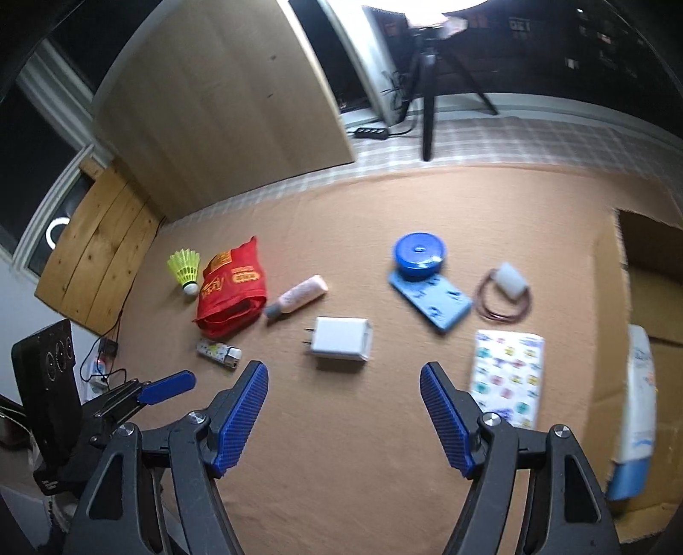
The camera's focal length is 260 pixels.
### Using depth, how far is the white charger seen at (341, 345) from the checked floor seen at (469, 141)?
about 334 millimetres

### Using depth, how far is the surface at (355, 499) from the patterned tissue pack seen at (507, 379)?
about 157 millimetres

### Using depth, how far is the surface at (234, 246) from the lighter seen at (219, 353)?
about 182 millimetres

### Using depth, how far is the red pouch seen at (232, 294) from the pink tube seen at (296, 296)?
about 81 millimetres

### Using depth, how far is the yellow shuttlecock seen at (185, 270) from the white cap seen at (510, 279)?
about 439 millimetres

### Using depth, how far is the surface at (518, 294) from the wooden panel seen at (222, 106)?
about 483 millimetres

